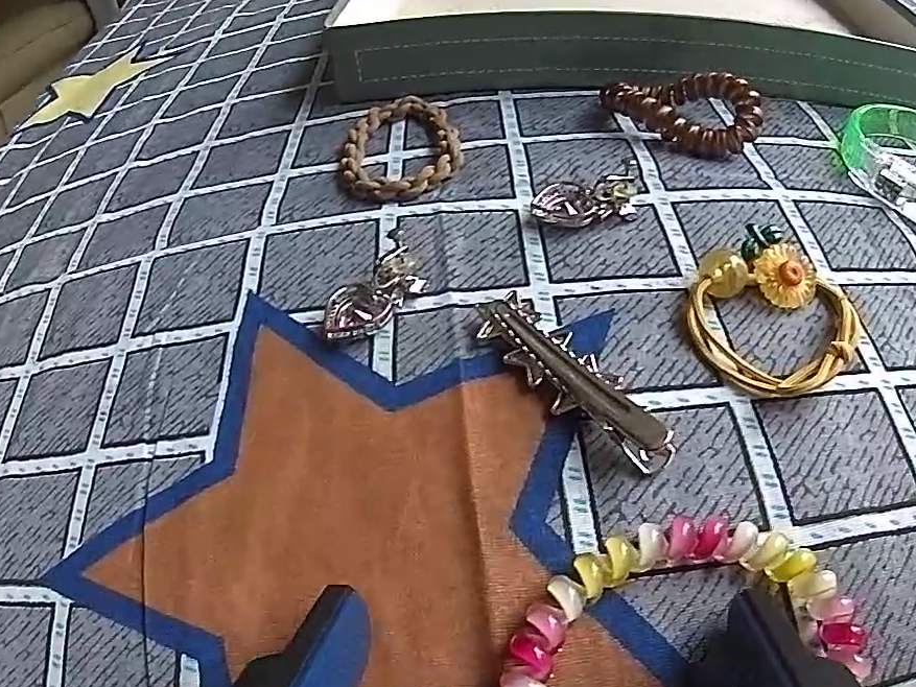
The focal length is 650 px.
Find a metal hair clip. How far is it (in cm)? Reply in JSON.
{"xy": [542, 354], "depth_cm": 15.1}
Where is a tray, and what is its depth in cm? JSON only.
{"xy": [403, 39], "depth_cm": 21.3}
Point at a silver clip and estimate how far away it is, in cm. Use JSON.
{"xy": [566, 204], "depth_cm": 18.6}
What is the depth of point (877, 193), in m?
0.201
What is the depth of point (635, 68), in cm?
23.0
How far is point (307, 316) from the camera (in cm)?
16.8
